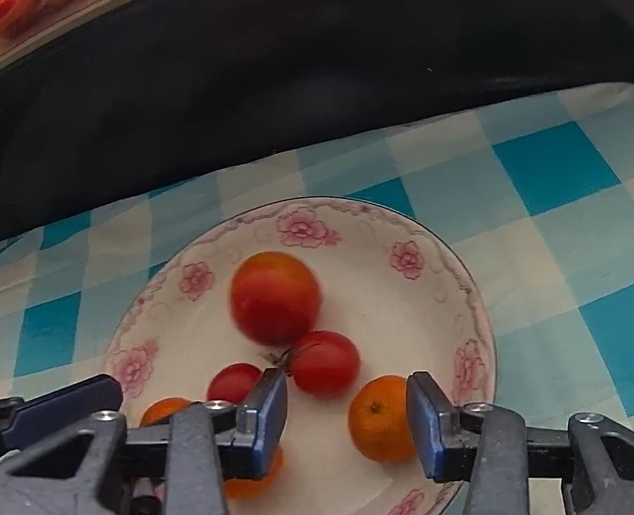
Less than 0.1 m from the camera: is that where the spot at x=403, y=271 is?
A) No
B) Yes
A
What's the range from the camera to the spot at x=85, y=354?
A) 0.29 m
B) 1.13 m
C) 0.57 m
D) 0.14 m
A
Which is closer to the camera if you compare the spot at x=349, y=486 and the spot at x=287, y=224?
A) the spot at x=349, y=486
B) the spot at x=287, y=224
A
